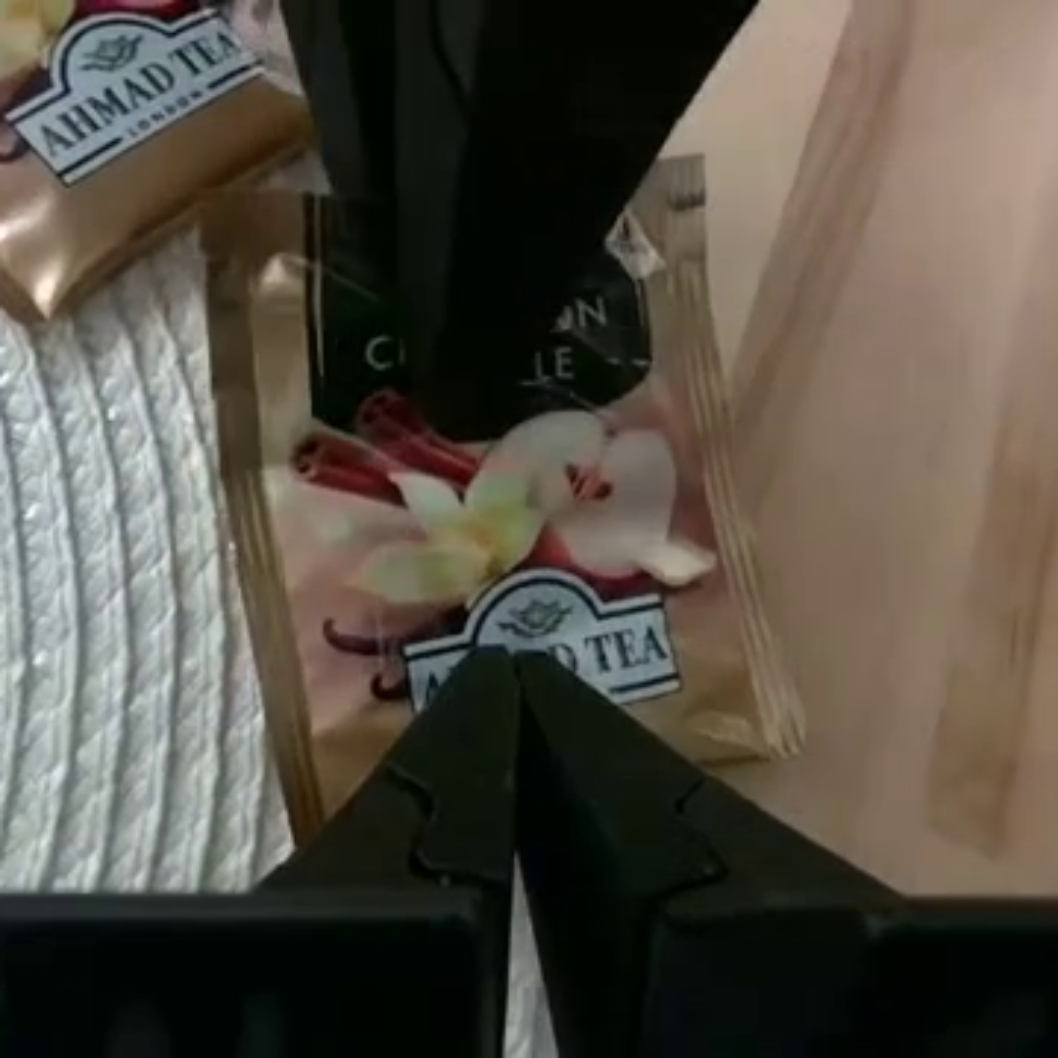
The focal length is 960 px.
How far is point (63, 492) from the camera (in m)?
0.098
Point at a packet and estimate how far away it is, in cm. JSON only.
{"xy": [530, 539], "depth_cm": 10.4}
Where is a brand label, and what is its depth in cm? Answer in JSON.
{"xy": [542, 612], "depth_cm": 10.3}
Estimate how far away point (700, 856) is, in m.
0.063
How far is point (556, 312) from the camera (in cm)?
10.2
